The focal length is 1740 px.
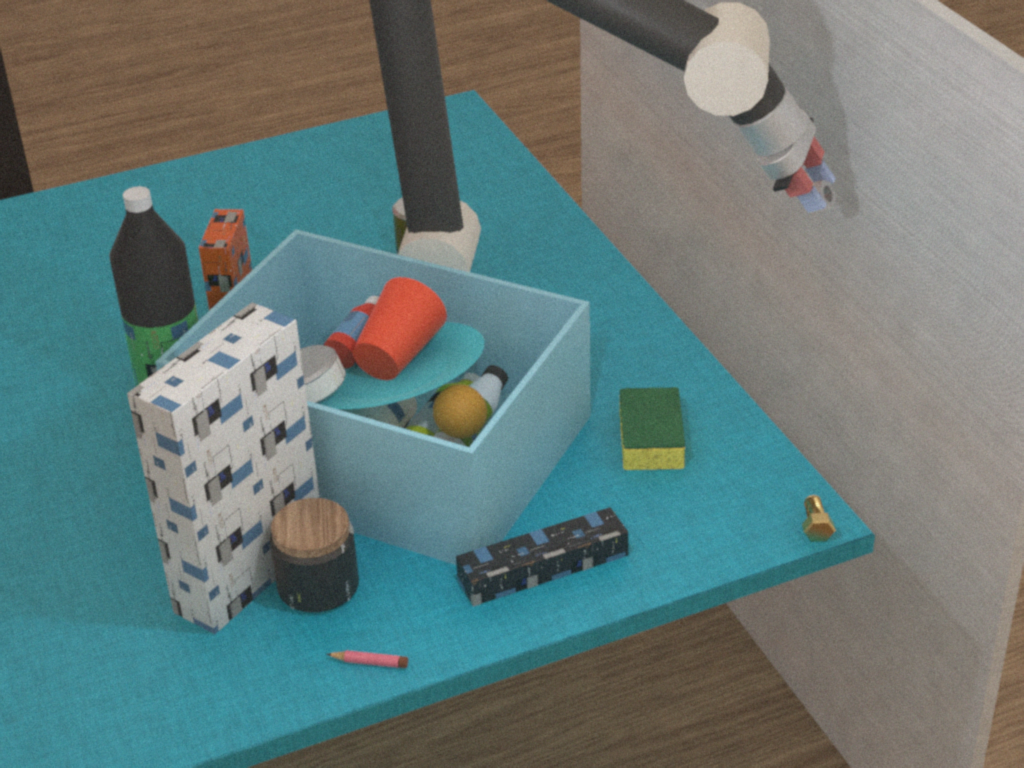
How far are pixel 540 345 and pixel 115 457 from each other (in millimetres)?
528

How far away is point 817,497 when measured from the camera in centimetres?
196.0

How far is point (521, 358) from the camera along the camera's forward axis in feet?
6.936

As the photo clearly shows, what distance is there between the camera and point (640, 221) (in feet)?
9.253

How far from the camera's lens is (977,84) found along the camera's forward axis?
1870 mm

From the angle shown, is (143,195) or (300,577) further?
(143,195)

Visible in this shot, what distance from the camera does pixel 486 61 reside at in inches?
177.53

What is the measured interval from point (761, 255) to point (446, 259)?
1.714 ft

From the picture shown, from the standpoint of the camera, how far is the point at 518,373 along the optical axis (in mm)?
2131

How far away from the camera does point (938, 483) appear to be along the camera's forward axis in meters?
2.170

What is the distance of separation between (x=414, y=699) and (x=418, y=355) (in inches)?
17.56

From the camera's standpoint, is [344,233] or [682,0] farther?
[344,233]

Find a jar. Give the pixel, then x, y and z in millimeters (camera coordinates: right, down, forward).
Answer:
(314, 555), at (-206, 179, 1822)

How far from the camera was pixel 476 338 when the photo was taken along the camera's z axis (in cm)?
203.1

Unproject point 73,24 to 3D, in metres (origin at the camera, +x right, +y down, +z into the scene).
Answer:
(-1.198, -0.982, 4.763)

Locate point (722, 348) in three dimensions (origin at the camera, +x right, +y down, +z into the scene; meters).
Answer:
(0.321, -0.054, 2.658)

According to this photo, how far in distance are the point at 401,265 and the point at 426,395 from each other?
16.9 cm

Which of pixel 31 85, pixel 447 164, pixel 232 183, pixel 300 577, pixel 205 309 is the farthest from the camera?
pixel 31 85
